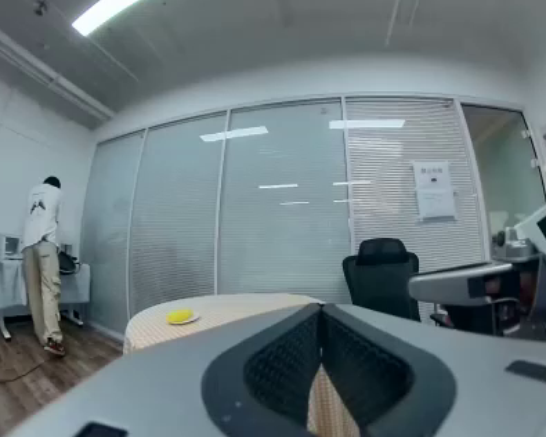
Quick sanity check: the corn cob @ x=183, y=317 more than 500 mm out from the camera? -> Yes.
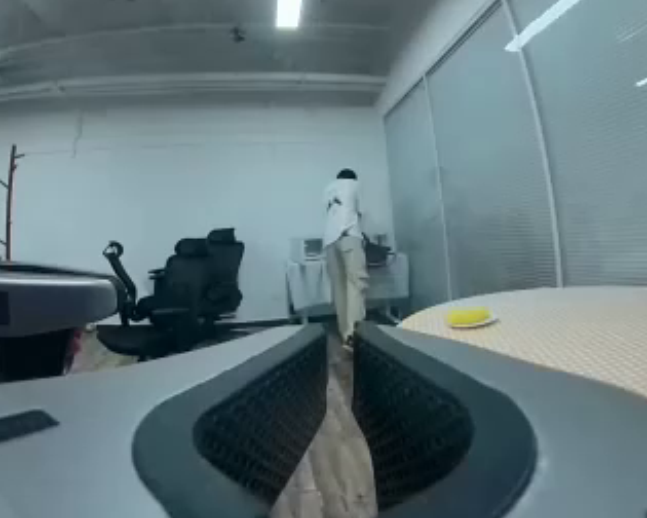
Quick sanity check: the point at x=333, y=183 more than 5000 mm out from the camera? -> No.
